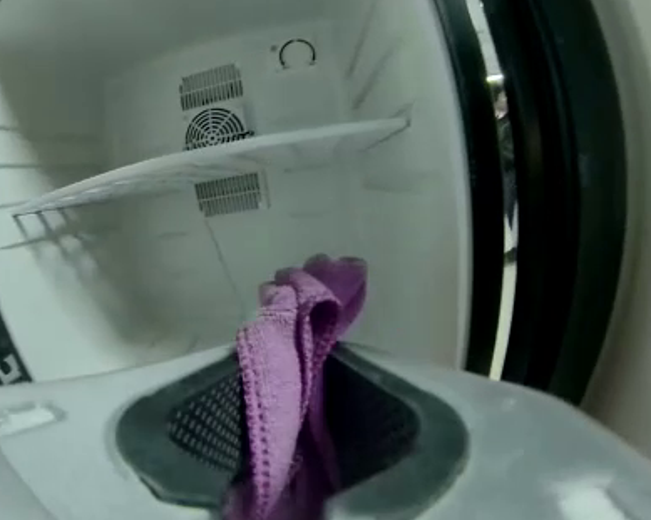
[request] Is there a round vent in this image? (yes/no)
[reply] yes
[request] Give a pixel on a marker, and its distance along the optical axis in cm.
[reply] not found
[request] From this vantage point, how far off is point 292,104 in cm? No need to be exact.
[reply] 27 centimeters
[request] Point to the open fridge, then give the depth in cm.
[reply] 94,119, 23 centimeters
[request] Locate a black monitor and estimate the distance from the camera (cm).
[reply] not in frame
